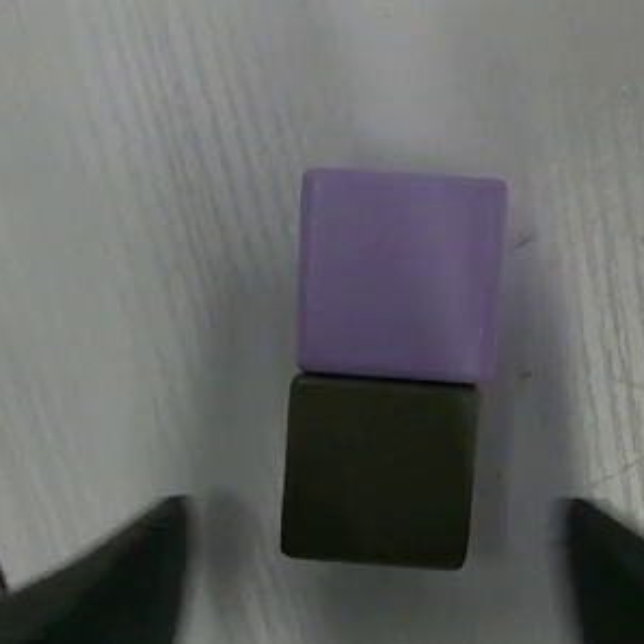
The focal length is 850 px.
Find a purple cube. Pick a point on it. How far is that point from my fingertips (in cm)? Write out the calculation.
Where the fingertips would meet: pixel (385, 496), depth ≈ 14.9 cm
Purple cube: pixel (398, 249), depth ≈ 12.2 cm
Forward = object depth - fingertip depth = 12.2 - 14.9 = -2.7 cm
Right of the fingertips ≈ 0.2 cm
Down from the fingertips ≈ -3.9 cm
Total distance = √(forward² + right² + down²) = √((-2.7)² + 0.2² + (-3.9)²) = 4.7 cm
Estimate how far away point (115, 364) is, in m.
0.154
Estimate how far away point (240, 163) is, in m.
0.147
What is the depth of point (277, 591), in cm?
16.1
